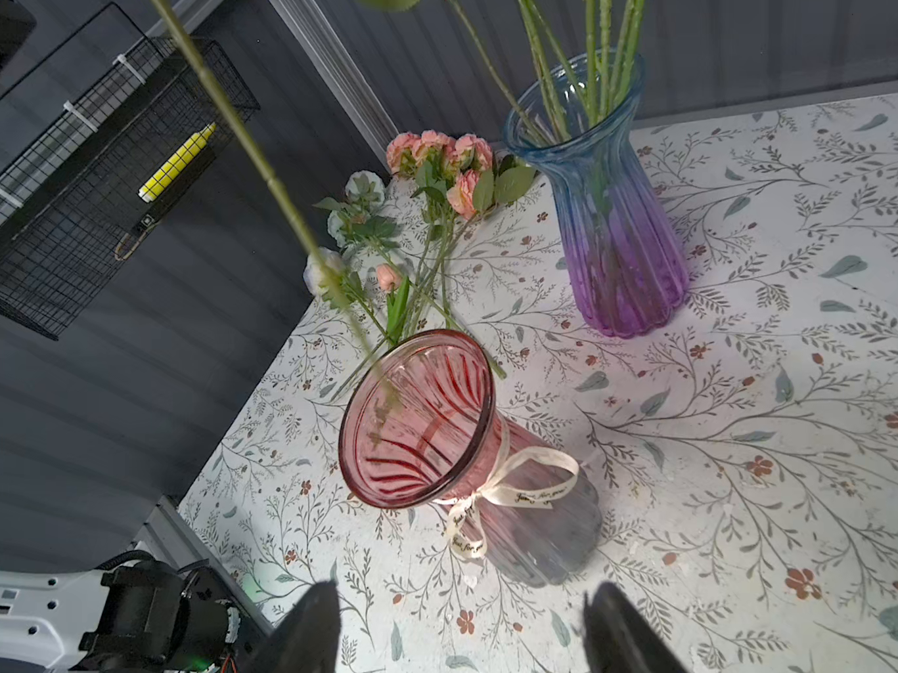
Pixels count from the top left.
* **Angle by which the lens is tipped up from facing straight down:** 48°
